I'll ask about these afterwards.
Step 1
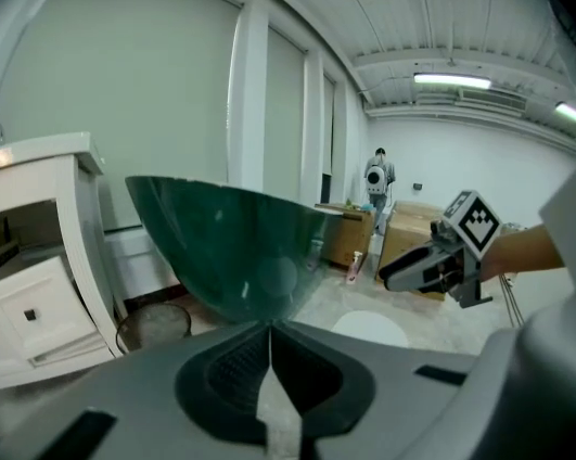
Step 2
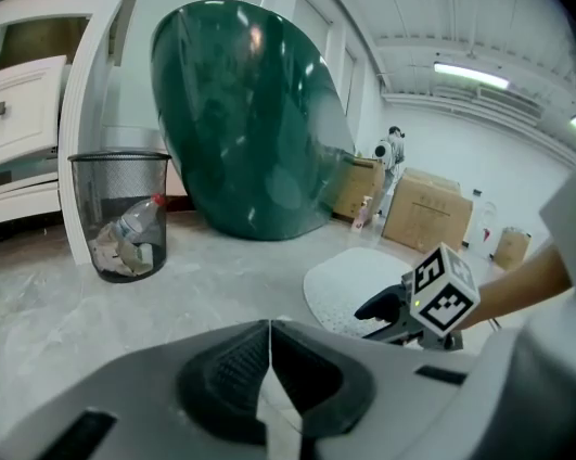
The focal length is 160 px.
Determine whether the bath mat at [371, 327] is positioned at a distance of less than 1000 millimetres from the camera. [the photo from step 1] yes
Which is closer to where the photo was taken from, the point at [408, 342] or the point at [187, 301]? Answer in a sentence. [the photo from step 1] In the depth comparison of the point at [408, 342] and the point at [187, 301], the closer one is the point at [408, 342].
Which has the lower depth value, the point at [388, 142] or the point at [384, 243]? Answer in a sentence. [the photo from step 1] The point at [388, 142] and the point at [384, 243] differ in depth, and the closer of them is the point at [384, 243].
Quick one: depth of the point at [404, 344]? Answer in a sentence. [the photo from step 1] The distance between the lens and the point at [404, 344] is 586 millimetres.
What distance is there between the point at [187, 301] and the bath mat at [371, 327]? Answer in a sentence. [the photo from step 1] Between the point at [187, 301] and the bath mat at [371, 327], the distance is 1025 millimetres.
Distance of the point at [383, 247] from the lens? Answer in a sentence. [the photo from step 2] The range from the camera to the point at [383, 247] is 868 millimetres.
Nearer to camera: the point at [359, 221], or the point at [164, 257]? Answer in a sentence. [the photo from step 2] Looking at the point at [359, 221] and the point at [164, 257], the camera sits closer to the point at [164, 257].
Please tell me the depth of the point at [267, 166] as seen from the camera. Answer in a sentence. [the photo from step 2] The distance from the camera to the point at [267, 166] is 442 millimetres.
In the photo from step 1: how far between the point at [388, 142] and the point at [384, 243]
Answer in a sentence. The distance separating the point at [388, 142] and the point at [384, 243] is roughly 3116 millimetres.
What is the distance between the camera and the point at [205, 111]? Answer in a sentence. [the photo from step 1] In camera coordinates, the point at [205, 111] has a depth of 914 millimetres.
